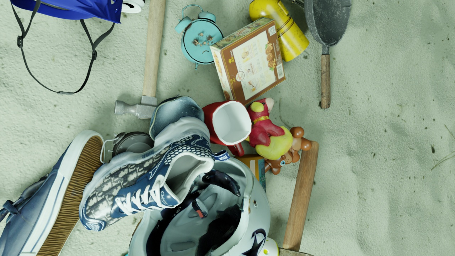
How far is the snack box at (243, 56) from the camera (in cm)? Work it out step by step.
Opposite edges: (240, 28), (259, 96)
True span ≈ 14.7 cm
Span in pixels = √((259 − 240)² + (96 − 28)²) = 71 px
Focal length ≈ 330 px
Depth = focal length × true span ÷ span in pixels = 330 × 14.7 ÷ 71 = 68.3 cm
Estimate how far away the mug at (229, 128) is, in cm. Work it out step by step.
Opposite edges: (234, 100), (234, 155)
True span ≈ 11.2 cm
Span in pixels = 155 − 100 = 55 px
Depth = focal length × true span ÷ span in pixels = 330 × 11.2 ÷ 55 = 67.2 cm
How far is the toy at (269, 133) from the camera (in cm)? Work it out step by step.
Opposite edges: (268, 97), (268, 159)
True span ≈ 13.3 cm
Span in pixels = 159 − 97 = 62 px
Depth = focal length × true span ÷ span in pixels = 330 × 13.3 ÷ 62 = 70.8 cm
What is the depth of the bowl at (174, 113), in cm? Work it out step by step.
Opposite edges: (149, 130), (203, 111)
True span ≈ 11.0 cm
Span in pixels = √((203 − 149)² + (130 − 111)²) = 57 px
Depth = focal length × true span ÷ span in pixels = 330 × 11.0 ÷ 57 = 63.7 cm
